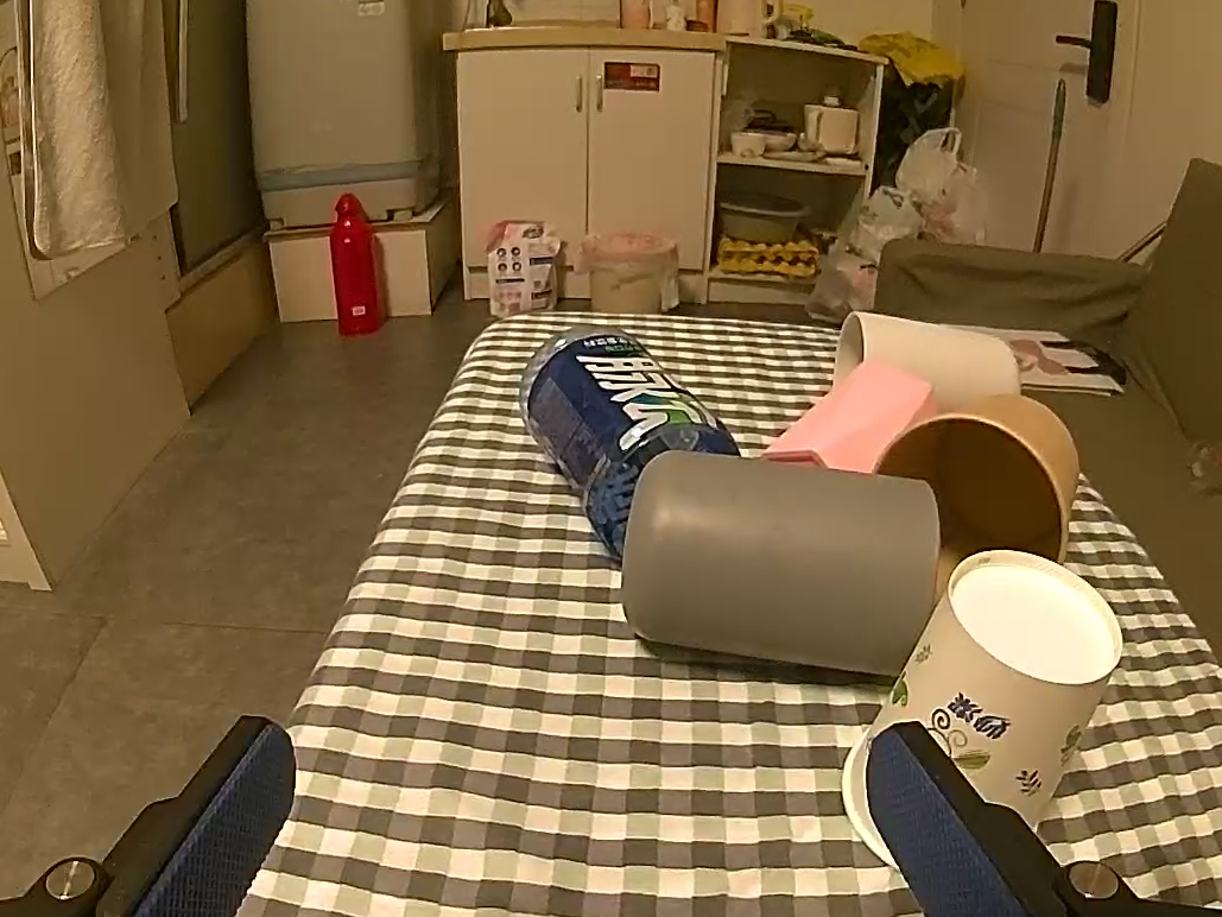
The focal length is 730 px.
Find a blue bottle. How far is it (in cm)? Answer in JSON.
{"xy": [625, 417], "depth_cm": 27.7}
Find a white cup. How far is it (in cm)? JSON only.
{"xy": [934, 358], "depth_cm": 35.6}
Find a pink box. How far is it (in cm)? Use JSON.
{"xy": [850, 423], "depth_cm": 30.2}
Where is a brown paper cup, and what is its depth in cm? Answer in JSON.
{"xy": [987, 470], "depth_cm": 31.4}
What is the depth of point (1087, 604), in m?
0.17
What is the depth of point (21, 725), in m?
0.79
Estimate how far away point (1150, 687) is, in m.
0.23
